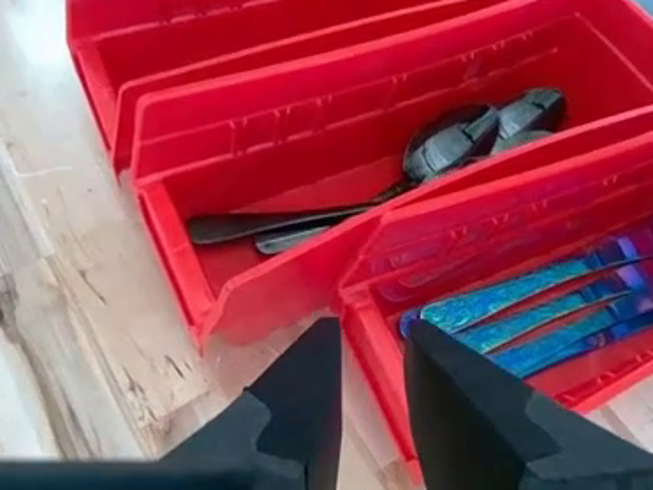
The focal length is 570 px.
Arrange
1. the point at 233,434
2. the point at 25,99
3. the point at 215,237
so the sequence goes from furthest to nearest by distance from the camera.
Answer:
the point at 25,99, the point at 215,237, the point at 233,434

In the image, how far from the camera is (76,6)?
1.032 feet

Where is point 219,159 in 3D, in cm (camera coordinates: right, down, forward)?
(-5.7, -4.5, 30.3)

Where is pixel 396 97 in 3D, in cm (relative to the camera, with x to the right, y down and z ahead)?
(4.0, -8.5, 32.9)

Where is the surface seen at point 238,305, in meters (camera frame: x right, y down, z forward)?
(-0.037, 0.025, 0.240)

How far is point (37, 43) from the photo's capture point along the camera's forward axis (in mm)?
399

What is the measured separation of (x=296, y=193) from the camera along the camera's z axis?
14.17 inches

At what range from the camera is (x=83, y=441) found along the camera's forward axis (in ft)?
0.90

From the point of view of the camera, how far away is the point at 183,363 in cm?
30.0

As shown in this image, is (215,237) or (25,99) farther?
(25,99)

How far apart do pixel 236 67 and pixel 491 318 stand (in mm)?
196

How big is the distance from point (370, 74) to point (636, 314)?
0.691 feet

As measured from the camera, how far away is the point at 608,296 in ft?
1.12

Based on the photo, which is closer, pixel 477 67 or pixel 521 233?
pixel 521 233

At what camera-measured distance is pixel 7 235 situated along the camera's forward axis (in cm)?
32.4

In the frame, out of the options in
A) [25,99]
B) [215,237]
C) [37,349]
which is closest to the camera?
[37,349]

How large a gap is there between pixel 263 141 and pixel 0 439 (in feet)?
0.64

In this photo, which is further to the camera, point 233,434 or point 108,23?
point 108,23

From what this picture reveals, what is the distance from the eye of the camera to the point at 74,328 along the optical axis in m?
0.30

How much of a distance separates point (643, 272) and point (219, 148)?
10.52 inches

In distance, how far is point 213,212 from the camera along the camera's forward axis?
0.34 m

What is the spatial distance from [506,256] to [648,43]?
0.14 meters

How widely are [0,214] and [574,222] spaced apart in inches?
13.12
